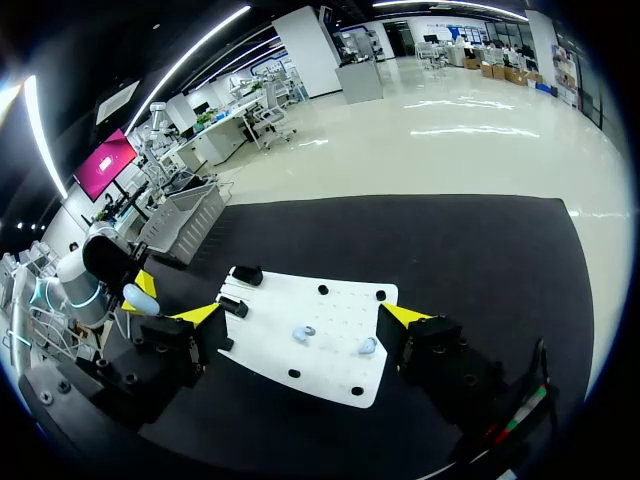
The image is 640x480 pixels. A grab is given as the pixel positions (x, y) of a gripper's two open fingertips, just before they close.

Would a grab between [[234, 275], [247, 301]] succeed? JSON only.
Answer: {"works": false, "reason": "slips"}

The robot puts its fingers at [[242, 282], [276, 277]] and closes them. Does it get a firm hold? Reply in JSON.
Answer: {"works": false, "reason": "finger_hits_object"}

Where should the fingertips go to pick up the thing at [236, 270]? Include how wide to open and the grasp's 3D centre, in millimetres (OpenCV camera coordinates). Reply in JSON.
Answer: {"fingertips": [[237, 293], [268, 265]], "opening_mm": 73, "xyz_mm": [-94, 79, 345]}

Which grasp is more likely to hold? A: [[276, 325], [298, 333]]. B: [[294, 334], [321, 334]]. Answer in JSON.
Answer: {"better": "B", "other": "finger_hits_object"}

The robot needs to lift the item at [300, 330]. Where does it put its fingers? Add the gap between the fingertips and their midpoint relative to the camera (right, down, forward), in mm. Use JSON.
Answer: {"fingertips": [[297, 318], [316, 354]], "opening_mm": 58, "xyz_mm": [-2, 130, 247]}

